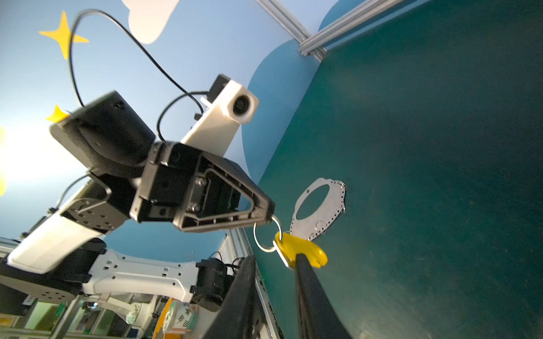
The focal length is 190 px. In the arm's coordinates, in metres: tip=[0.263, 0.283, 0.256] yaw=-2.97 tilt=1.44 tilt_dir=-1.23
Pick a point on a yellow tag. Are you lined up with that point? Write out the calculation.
Yellow tag: pixel (293, 245)
Going straight down, the gripper lands at: (460, 332)
Gap right in the image ≈ -0.011 m
Gap up in the image ≈ 0.021 m
Image right, in the arm's axes = (cos(yaw), sin(yaw)) = (cos(-2.97), sin(-2.97)) = (-0.985, -0.171)
Image up, in the arm's axes = (-sin(yaw), cos(yaw)) = (0.171, -0.985)
Move = gap right * image right + gap up * image up = -0.011 * (-0.985, -0.171) + 0.021 * (0.171, -0.985) = (0.014, -0.019) m
New position = tip + move = (0.263, 0.283) + (0.014, -0.019) = (0.277, 0.264) m
Length of the move = sqrt(0.014^2 + (-0.019)^2) = 0.024 m
Lined up (within 0.02 m)? 0.024 >= 0.02, so no
